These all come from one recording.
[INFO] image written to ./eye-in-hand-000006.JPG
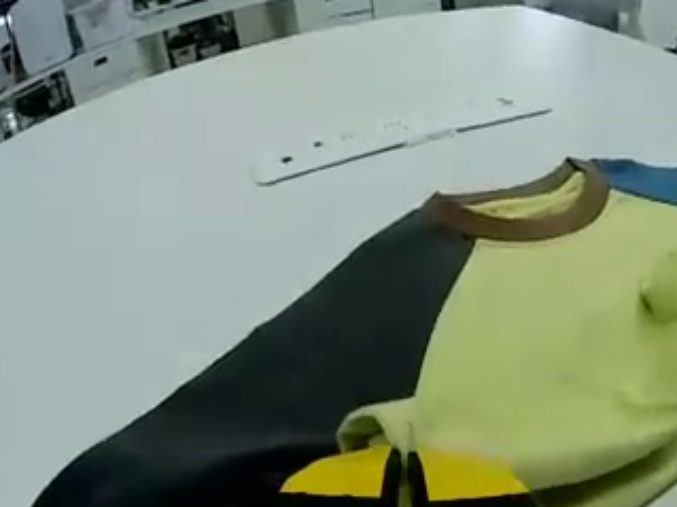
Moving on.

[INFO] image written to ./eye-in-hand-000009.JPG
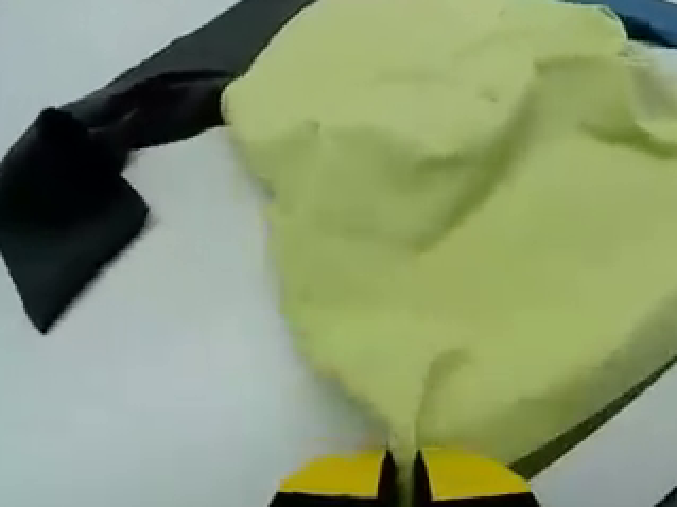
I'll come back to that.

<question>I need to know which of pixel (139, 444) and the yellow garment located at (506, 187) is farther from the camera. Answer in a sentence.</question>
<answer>For pixel (139, 444) versus the yellow garment located at (506, 187), the deeper object is the yellow garment located at (506, 187).</answer>
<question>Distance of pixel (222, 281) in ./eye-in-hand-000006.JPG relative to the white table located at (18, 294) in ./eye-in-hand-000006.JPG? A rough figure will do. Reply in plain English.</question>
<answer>Straight-line distance, the white table located at (18, 294) in ./eye-in-hand-000006.JPG to pixel (222, 281) in ./eye-in-hand-000006.JPG: 201 mm.</answer>
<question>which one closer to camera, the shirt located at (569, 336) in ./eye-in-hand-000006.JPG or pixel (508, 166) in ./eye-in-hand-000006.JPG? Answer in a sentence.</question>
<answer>Between the shirt located at (569, 336) in ./eye-in-hand-000006.JPG and pixel (508, 166) in ./eye-in-hand-000006.JPG, the lens is nearest to the shirt located at (569, 336) in ./eye-in-hand-000006.JPG.</answer>
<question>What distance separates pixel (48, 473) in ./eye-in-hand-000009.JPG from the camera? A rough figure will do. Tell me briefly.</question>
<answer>Pixel (48, 473) in ./eye-in-hand-000009.JPG is at a depth of 151 mm.</answer>
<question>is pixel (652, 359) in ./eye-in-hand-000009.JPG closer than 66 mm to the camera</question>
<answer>No.</answer>
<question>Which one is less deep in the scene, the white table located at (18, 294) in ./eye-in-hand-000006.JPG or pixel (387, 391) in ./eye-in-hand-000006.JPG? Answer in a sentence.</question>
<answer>Of the white table located at (18, 294) in ./eye-in-hand-000006.JPG and pixel (387, 391) in ./eye-in-hand-000006.JPG, the shallower in depth is pixel (387, 391) in ./eye-in-hand-000006.JPG.</answer>
